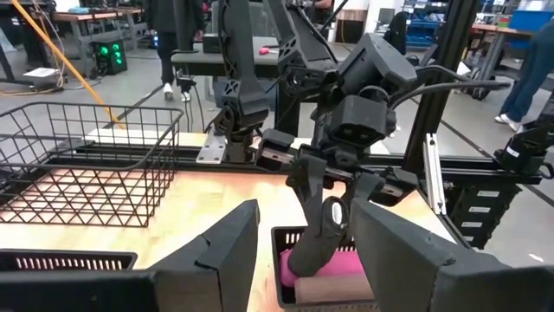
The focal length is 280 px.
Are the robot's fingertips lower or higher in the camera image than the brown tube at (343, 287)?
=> Higher.
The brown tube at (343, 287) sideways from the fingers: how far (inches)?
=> 2.3 in to the right.
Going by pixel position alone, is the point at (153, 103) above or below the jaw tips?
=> Above.
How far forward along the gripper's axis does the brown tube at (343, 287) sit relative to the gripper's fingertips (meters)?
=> 0.140 m.
